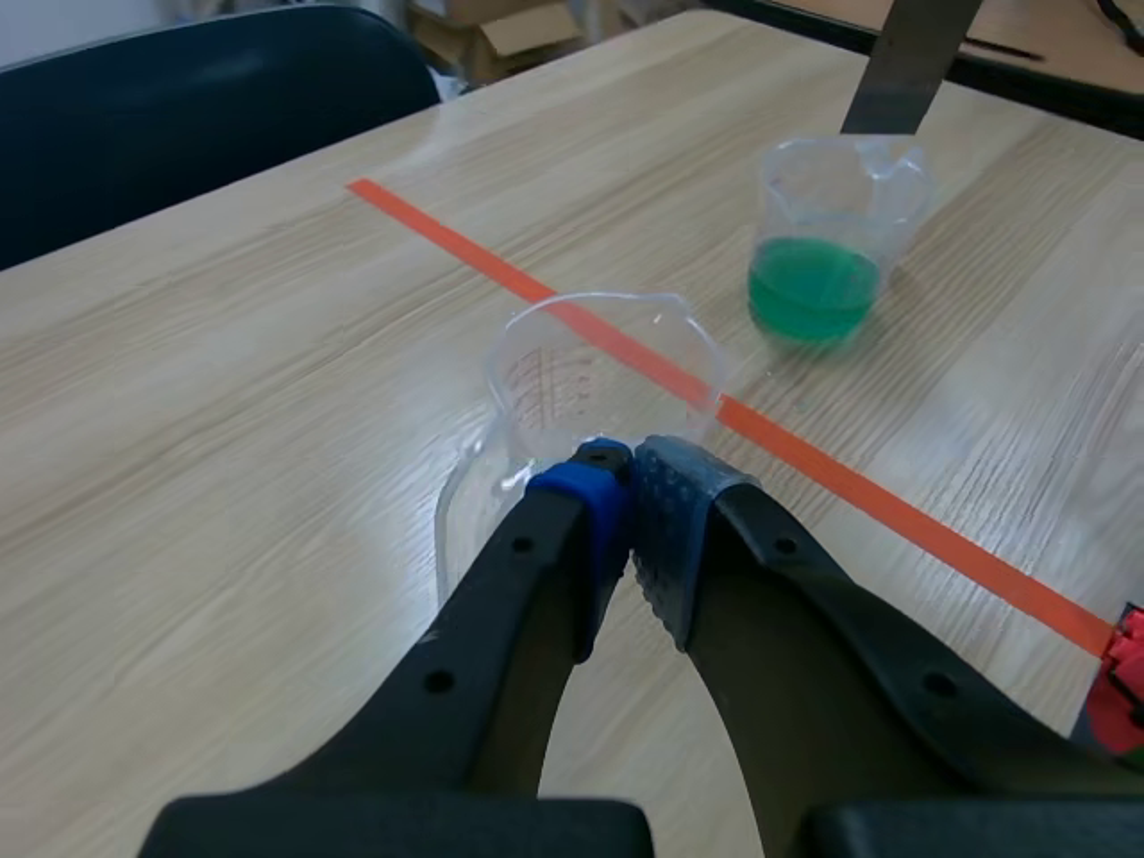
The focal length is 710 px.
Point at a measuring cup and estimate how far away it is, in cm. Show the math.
Pixel: (799, 281)
Edge pixels: (827, 339), (851, 137)
Size in pixels = sqrt((851 - 827)**2 + (339 - 137)**2) = 203 px
Physical size ~ 11.4 cm
Depth = focal length * physical size / size in pixels = 710 * 11.4 / 203 = 39.9 cm
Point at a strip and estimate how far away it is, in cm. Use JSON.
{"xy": [984, 567], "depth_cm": 31.9}
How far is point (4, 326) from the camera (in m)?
0.404
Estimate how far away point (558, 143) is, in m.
0.576
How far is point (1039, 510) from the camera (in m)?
0.341
